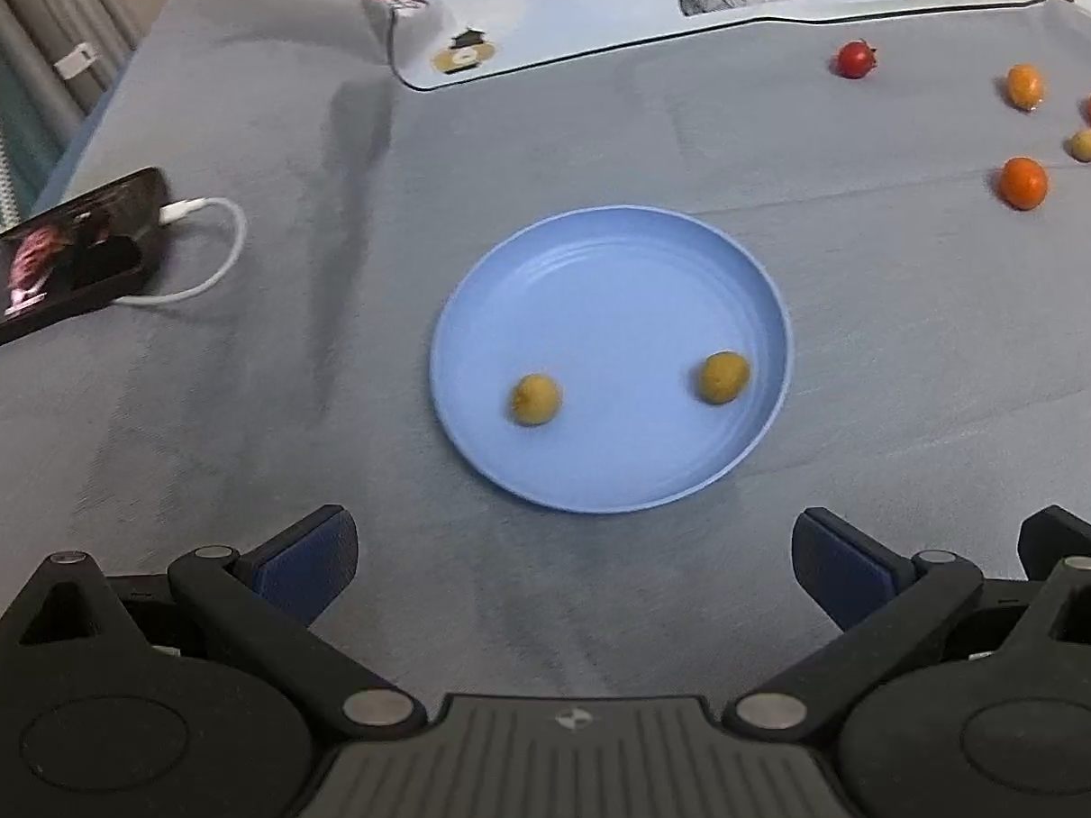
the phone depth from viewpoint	25.8 cm
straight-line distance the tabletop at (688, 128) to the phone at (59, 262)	42.6 cm
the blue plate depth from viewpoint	41.5 cm
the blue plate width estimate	19.8 cm
